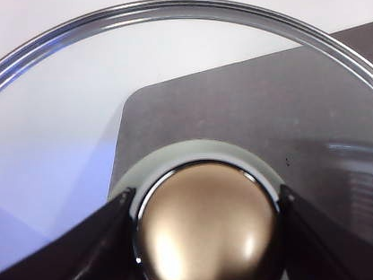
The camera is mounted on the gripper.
Q1. Which is nearer in depth, pixel (336, 7) or pixel (361, 250)?
A1. pixel (361, 250)

Q2. Camera-to-pixel (178, 170) range?
A2. 11.3 centimeters

Q3. Does pixel (180, 137) sit beyond the 40 centimeters mark from the camera? Answer yes or no.
A3. yes

Q4. For this image, determine the depth of pixel (310, 22).
A4. 77.1 centimeters

Q5. What's the camera depth reading for pixel (318, 89)?
A5. 72.8 centimeters

Q6. distance pixel (180, 137) and pixel (310, 22)
A6. 33.8 centimeters

Q7. What's the camera's distance to pixel (230, 135)?
A7. 74.6 centimeters

